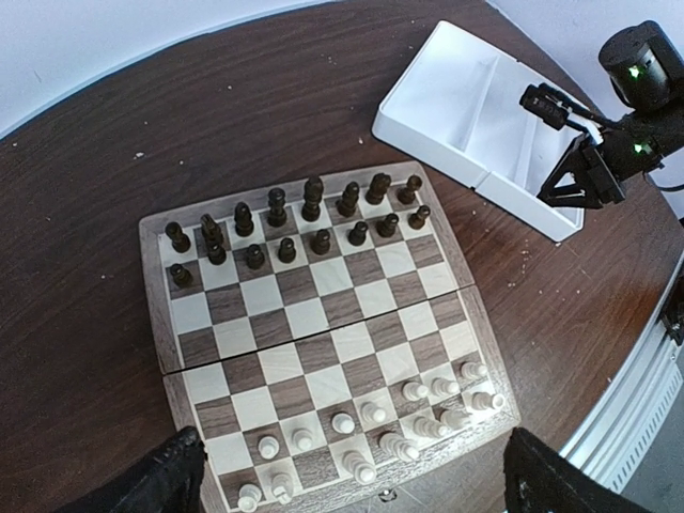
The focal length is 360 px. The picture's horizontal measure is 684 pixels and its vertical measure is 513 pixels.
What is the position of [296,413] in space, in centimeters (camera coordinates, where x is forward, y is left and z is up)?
(26.4, 4.3, -11.4)

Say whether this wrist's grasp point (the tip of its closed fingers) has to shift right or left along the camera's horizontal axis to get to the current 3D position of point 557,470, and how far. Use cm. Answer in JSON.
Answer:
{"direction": "right", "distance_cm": 4.7}

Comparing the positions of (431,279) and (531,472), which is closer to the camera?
(531,472)

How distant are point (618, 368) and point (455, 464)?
0.256 m

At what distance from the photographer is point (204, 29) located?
0.426 metres

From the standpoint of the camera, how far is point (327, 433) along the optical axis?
0.263 meters

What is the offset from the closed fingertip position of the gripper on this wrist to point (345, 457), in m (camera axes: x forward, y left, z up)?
(0.163, 0.006, -0.097)

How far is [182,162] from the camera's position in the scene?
34.5cm

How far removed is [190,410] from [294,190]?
0.214m

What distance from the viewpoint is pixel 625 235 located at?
437mm

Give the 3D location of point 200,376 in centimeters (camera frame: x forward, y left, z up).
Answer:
(25.8, 11.9, -8.6)

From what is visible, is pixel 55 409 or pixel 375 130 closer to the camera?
pixel 55 409

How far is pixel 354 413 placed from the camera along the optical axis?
0.892 ft

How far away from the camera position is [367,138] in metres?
0.396

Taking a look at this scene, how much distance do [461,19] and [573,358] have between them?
23.79 inches

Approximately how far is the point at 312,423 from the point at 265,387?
4.7 cm

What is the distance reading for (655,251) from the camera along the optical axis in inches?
17.54

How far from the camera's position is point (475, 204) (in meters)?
0.393

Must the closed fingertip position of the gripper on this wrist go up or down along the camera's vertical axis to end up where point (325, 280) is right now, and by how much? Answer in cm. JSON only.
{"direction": "up", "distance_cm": 4.2}

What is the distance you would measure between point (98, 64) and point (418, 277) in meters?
0.509

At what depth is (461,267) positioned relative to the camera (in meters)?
0.332

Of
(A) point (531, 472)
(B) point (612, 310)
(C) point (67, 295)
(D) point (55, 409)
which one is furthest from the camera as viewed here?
(B) point (612, 310)

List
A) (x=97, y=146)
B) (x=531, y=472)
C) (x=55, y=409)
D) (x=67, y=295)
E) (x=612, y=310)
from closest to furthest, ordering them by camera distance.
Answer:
(x=531, y=472)
(x=55, y=409)
(x=67, y=295)
(x=97, y=146)
(x=612, y=310)

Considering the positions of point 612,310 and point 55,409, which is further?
point 612,310

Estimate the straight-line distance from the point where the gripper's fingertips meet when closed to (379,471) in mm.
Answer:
202

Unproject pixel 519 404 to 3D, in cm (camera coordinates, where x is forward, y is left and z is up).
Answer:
(32.3, -17.2, -14.0)

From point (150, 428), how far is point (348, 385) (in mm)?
179
